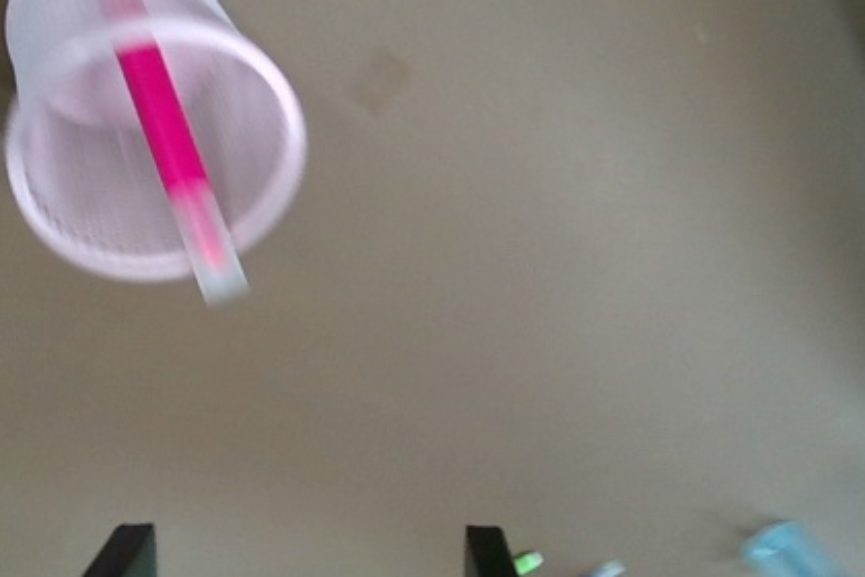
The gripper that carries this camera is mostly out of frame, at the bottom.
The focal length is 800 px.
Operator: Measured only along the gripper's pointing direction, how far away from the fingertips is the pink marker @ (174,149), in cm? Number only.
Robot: 11.4
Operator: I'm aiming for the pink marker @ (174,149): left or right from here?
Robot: left
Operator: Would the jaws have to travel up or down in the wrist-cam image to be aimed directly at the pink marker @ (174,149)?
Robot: up
